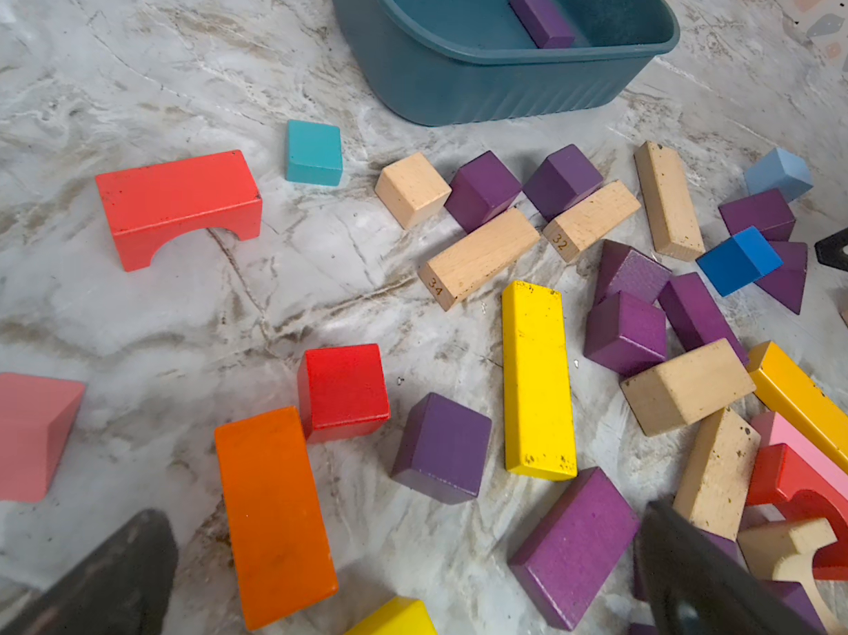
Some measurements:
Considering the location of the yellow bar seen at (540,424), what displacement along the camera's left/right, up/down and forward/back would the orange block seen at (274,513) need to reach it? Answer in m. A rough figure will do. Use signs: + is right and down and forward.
[+0.10, -0.01, +0.06]
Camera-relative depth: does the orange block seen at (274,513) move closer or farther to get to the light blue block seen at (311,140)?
farther
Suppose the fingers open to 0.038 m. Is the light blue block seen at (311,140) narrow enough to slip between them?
yes
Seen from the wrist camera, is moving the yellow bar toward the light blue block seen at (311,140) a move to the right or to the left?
left
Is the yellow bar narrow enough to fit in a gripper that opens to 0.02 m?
no
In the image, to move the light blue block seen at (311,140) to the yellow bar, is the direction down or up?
down
